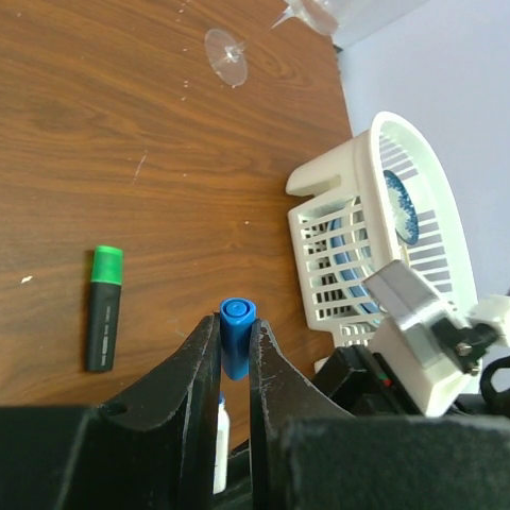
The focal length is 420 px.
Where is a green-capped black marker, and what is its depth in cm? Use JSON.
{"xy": [106, 273], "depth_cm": 35.3}
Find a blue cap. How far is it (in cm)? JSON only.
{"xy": [238, 312], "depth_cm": 13.6}
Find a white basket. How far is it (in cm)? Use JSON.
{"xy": [344, 238], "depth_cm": 52.5}
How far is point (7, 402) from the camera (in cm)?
29.3
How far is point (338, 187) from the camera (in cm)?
52.2
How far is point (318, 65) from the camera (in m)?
0.78
